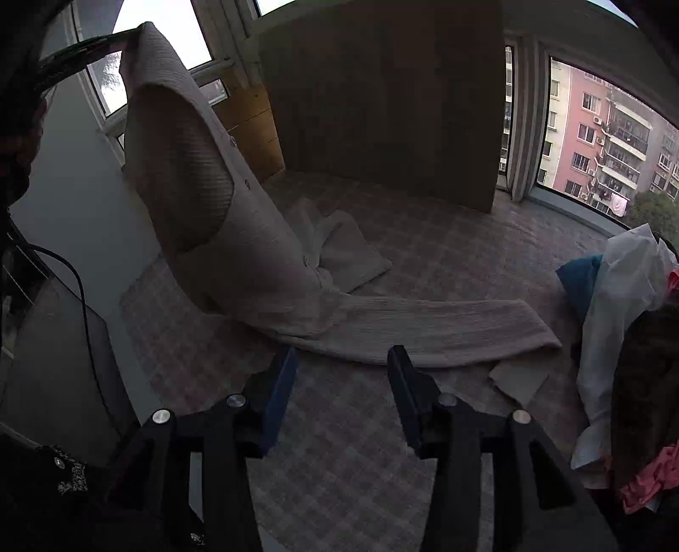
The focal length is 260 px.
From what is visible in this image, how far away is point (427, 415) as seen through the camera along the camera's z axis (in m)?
0.07

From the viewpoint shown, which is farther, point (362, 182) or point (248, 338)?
point (362, 182)

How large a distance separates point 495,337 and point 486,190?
25.8 centimetres

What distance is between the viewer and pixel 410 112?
361 millimetres

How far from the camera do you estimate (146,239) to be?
0.52 meters

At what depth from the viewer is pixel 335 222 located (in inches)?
18.39

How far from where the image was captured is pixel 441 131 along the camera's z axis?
1.178 ft

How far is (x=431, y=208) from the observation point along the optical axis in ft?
1.44

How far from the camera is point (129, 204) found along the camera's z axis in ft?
1.47

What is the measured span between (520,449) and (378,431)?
0.729 ft

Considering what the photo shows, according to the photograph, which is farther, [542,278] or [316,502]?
[542,278]

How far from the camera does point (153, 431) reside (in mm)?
54

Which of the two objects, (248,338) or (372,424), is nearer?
(372,424)

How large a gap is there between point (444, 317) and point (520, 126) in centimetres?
34.7

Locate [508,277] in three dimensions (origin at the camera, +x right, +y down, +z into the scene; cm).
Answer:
(24.2, -0.8, 31.8)

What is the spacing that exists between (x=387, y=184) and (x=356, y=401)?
42.3 centimetres

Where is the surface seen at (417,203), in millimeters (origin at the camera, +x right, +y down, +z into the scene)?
(146, -150, 457)

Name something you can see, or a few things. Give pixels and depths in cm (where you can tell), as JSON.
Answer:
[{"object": "beige cardigan", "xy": [255, 238]}, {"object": "checked cloth", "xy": [340, 446], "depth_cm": 23.9}, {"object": "plain brown board", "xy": [382, 98], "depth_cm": 36.5}]
